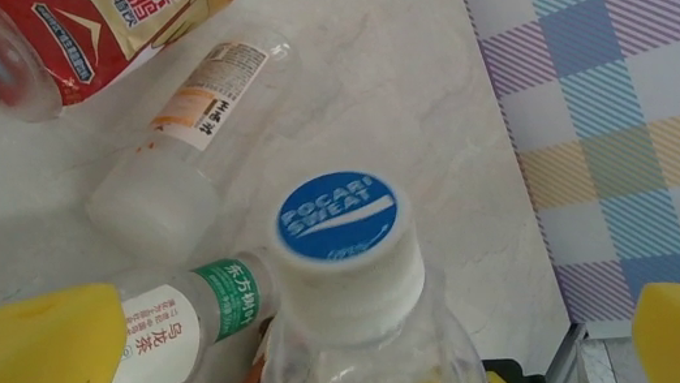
The real-world width of the bottle @ (156,201) is close to 5 cm.
The estimate for the length of the bottle @ (156,201) is 16 cm.
From the lens, the bottle @ (156,201) is about 25 cm away.
